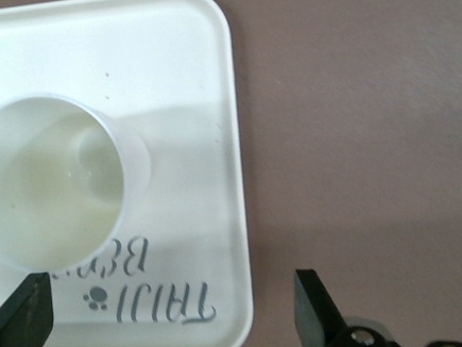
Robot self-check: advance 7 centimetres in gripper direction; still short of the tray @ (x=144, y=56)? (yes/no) Yes
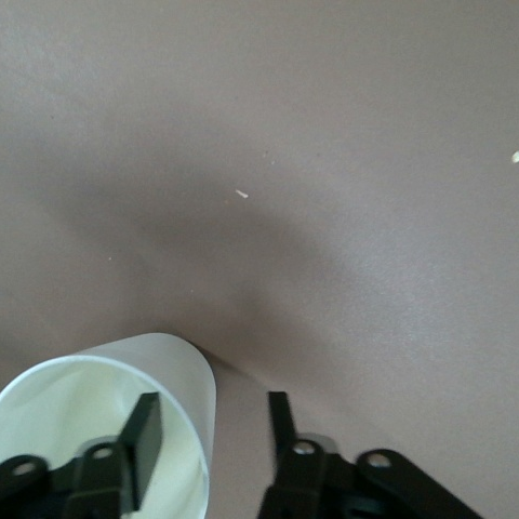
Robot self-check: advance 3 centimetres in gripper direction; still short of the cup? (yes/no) No
